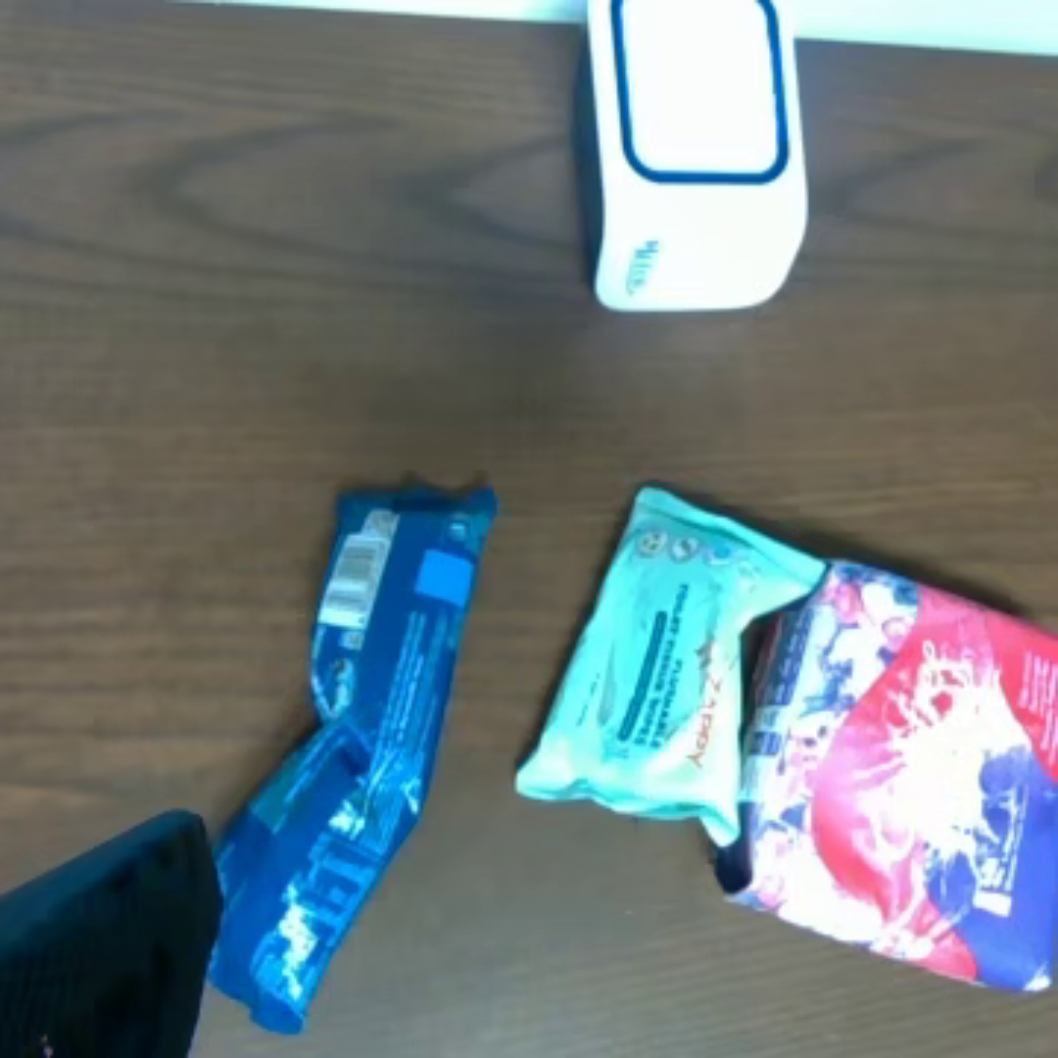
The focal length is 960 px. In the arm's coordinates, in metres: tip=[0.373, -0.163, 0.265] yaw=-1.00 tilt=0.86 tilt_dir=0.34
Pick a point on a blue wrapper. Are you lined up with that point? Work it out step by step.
Blue wrapper: at (321, 827)
Going straight down, the gripper lands at: (465, 888)
Error right in the picture ≈ -0.049 m
Error up in the picture ≈ 0.017 m
Picture right, in the arm's axes = (cos(yaw), sin(yaw)) = (cos(-1.00), sin(-1.00)) = (0.540, -0.841)
Picture up, in the arm's axes = (-sin(yaw), cos(yaw)) = (0.841, 0.540)
Move = error right · picture right + error up · picture up = -0.049 · (0.540, -0.841) + 0.017 · (0.841, 0.540) = (-0.012, 0.050) m
Target = tip + move = (0.373, -0.163) + (-0.012, 0.050) = (0.361, -0.113) m
Length of the move = √((-0.012)² + 0.050²) = 0.051 m
Lined up (within 0.02 m)? 0.051 ≥ 0.02, so no
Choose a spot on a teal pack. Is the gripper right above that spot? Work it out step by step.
Teal pack: at (642, 736)
Going straight down, the gripper lands at: (465, 888)
Error right in the picture ≈ 0.054 m
Error up in the picture ≈ 0.051 m
Picture right, in the arm's axes = (cos(yaw), sin(yaw)) = (cos(-1.00), sin(-1.00)) = (0.540, -0.841)
Picture up, in the arm's axes = (-sin(yaw), cos(yaw)) = (0.841, 0.540)
Move = error right · picture right + error up · picture up = 0.054 · (0.540, -0.841) + 0.051 · (0.841, 0.540) = (0.072, -0.018) m
Target = tip + move = (0.373, -0.163) + (0.072, -0.018) = (0.445, -0.181) m
Length of the move = √(0.072² + (-0.018)²) = 0.074 m
Lined up (within 0.02 m)? 0.074 ≥ 0.02, so no
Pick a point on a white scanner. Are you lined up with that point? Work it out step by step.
White scanner: at (695, 180)
Going straight down, the gripper lands at: (465, 888)
Error right in the picture ≈ 0.062 m
Error up in the picture ≈ 0.265 m
Picture right, in the arm's axes = (cos(yaw), sin(yaw)) = (cos(-1.00), sin(-1.00)) = (0.540, -0.841)
Picture up, in the arm's axes = (-sin(yaw), cos(yaw)) = (0.841, 0.540)
Move = error right · picture right + error up · picture up = 0.062 · (0.540, -0.841) + 0.265 · (0.841, 0.540) = (0.256, 0.091) m
Target = tip + move = (0.373, -0.163) + (0.256, 0.091) = (0.629, -0.072) m
Length of the move = √(0.256² + 0.091²) = 0.272 m
Lined up (within 0.02 m)? 0.272 ≥ 0.02, so no
